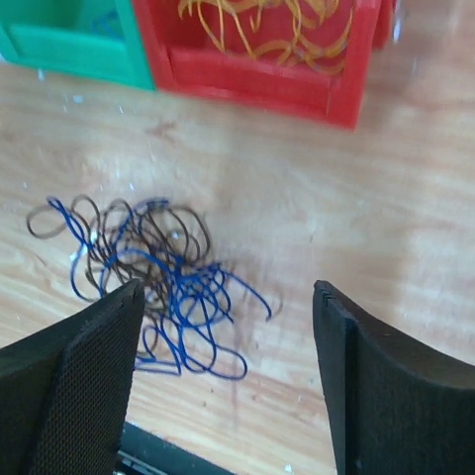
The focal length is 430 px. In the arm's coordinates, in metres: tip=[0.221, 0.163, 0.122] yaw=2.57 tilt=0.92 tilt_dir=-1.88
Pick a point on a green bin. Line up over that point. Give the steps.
Green bin: at (73, 37)
Spot straight below the gripper: (297, 269)
Error right in the picture ≈ -0.126 m
Error up in the picture ≈ 0.139 m
Picture right, in the arm's axes = (cos(yaw), sin(yaw)) = (cos(2.57), sin(2.57)) = (-0.841, 0.541)
Picture up, in the arm's axes = (-sin(yaw), cos(yaw)) = (-0.541, -0.841)
Move = error right × picture right + error up × picture up = -0.126 × (-0.841, 0.541) + 0.139 × (-0.541, -0.841) = (0.031, -0.185) m
New position = tip + move = (0.221, 0.163) + (0.031, -0.185) = (0.252, -0.022) m
Length of the move = √(0.031² + (-0.185)²) = 0.188 m
Lined up already (within 0.02 m)? 0.188 ≥ 0.02, so no
